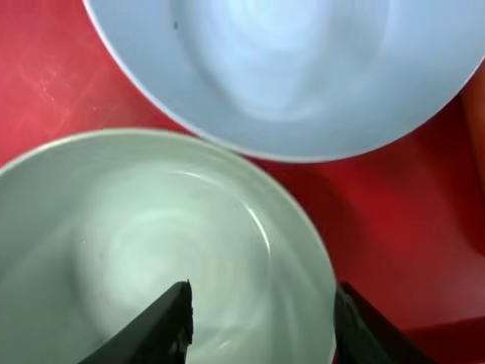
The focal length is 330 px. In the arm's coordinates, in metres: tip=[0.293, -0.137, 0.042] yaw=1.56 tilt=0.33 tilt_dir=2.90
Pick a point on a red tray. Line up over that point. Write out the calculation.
Red tray: pixel (393, 202)
Where the gripper would land: (255, 256)
Error right in the picture ≈ 0.062 m
Error up in the picture ≈ 0.019 m
Picture right, in the arm's axes = (cos(yaw), sin(yaw)) = (cos(1.56), sin(1.56)) = (0.011, 1.000)
Picture up, in the arm's axes = (-sin(yaw), cos(yaw)) = (-1.000, 0.011)
Move = error right × picture right + error up × picture up = 0.062 × (0.011, 1.000) + 0.019 × (-1.000, 0.011) = (-0.018, 0.062) m
New position = tip + move = (0.293, -0.137) + (-0.018, 0.062) = (0.275, -0.075) m
Distance to move = √((-0.018)² + 0.062²) = 0.065 m
Lined up before moving (within 0.02 m)? 0.065 ≥ 0.02, so no
